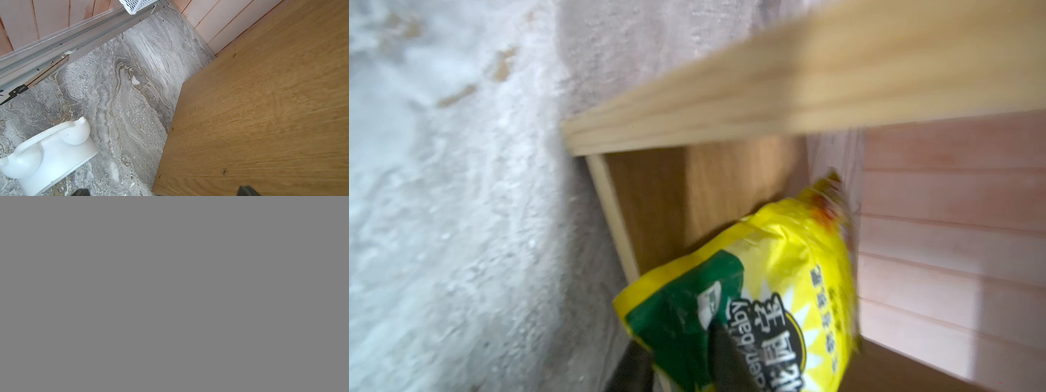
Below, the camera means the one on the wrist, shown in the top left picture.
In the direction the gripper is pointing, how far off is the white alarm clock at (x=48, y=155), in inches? 2.5
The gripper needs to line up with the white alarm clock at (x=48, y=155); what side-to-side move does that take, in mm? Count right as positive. -122
